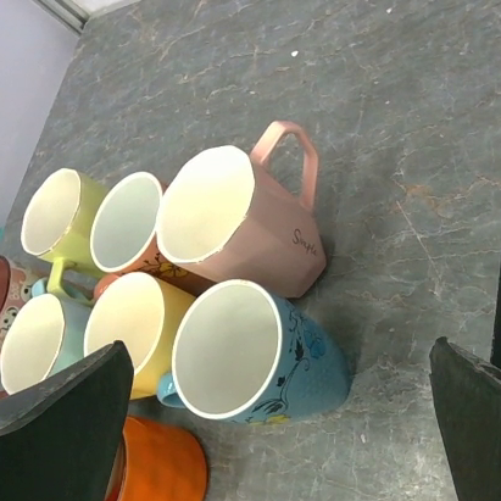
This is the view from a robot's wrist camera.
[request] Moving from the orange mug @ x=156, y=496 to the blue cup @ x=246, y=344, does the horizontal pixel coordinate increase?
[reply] Yes
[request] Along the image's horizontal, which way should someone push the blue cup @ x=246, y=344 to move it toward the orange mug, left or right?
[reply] Left
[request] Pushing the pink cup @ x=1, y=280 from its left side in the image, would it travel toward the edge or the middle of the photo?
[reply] The middle
